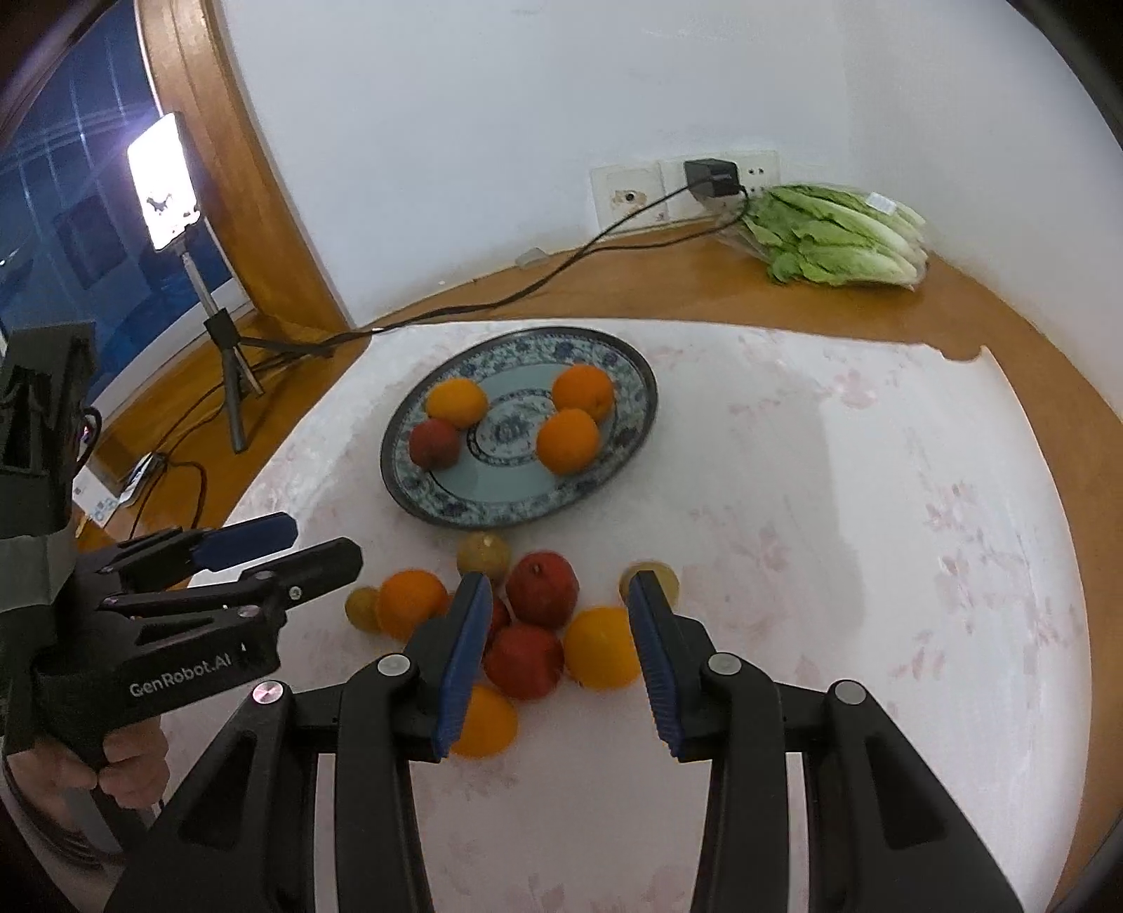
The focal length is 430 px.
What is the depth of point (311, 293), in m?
0.418
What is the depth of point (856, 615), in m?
0.150
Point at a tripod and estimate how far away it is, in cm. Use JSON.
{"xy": [224, 334], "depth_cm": 35.0}
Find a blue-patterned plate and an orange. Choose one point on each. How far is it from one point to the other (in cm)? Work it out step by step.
Blue-patterned plate: at (497, 486), depth ≈ 24.1 cm
Orange: at (567, 445), depth ≈ 21.5 cm
Offset in the image plane ≈ 4.4 cm
Depth offset = 24.1 - 21.5 = 2.6 cm
Straight-line distance = √(offset in the image plane² + depth offset²) = √(4.4² + 2.6²) = 5.1 cm
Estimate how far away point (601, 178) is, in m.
0.419
